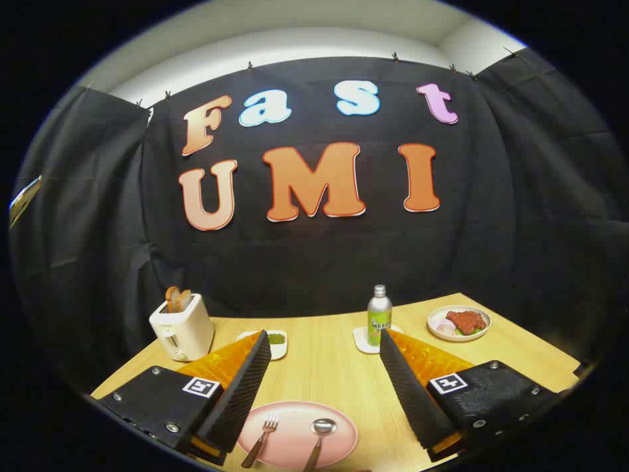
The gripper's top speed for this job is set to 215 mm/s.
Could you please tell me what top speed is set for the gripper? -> 215 mm/s
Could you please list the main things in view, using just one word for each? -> Table, toaster, bread, bottle, plates, fork, spoon, food, letters, curtain, gripper.
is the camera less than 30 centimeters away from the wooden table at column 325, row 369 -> No
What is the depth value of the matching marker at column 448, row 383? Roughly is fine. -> Around 6 centimeters
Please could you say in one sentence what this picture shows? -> It shows a fisheye view of a gripper over a table set with dishes, a bottle and a toaster, in front of a dark curtain with large letters on it.
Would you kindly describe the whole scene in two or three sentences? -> A light wooden table holds a white toaster with bread in it, a green bottle, some dishes with food, and a pink plate with a fork and a spoon. Behind it hangs a dark curtain with colourful letters spelling "Fast UMI". Two black and orange gripper fingers reach in from the bottom of the view.
